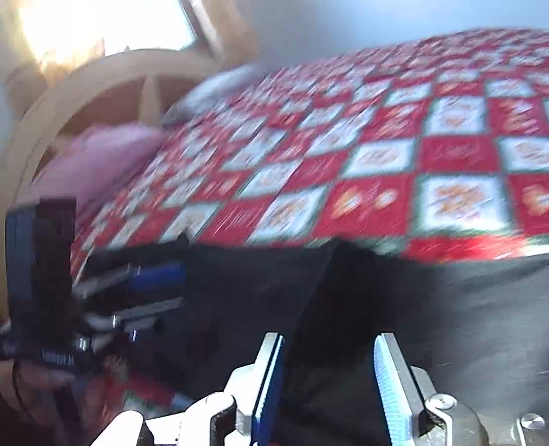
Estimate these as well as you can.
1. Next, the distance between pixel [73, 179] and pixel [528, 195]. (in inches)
Around 41.0 inches.
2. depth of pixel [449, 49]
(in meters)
Around 0.783 meters.
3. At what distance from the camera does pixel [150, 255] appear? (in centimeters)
Close to 39.4 centimeters.
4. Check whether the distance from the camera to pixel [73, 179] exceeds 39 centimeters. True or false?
True
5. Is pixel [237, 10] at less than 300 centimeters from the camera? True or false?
True
